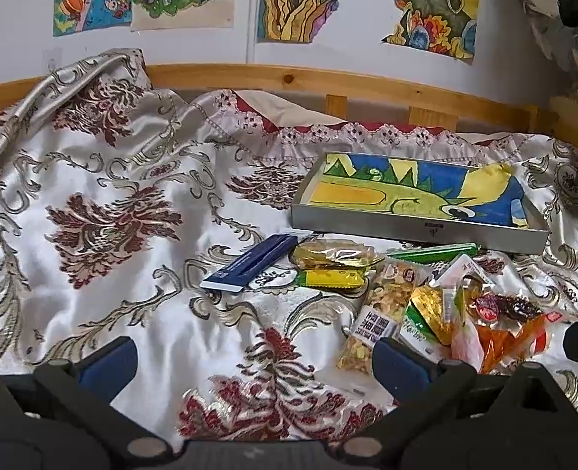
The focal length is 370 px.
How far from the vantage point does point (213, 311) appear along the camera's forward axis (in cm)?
29.7

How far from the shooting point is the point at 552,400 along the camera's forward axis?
0.214ft

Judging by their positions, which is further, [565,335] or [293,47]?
[293,47]

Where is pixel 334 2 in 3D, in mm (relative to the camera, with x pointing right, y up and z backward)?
(116, 536, -726)

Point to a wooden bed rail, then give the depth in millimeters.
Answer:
[301,78], 748 millimeters

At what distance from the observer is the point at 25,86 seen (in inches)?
18.18

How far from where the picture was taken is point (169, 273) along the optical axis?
313 millimetres

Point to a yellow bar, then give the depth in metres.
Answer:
(331, 278), 0.325 metres

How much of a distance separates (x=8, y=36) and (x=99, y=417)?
1.21 meters

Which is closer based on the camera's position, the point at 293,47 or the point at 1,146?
the point at 1,146

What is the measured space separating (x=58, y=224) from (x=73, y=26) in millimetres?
750

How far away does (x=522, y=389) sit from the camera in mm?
72

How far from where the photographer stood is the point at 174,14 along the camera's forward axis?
0.74m

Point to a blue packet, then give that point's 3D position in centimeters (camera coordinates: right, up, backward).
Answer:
(246,264), at (-4.2, -3.0, -36.7)

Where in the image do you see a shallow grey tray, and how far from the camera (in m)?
(416, 232), 0.443 m

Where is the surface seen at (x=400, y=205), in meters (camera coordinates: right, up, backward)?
(0.173, 0.046, -0.553)

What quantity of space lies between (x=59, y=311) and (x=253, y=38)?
0.74 m

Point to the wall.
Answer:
(143, 45)

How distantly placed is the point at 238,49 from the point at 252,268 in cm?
63.0

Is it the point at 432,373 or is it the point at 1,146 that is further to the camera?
the point at 1,146

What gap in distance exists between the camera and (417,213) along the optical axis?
0.53 metres

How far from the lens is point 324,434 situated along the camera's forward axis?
0.21m
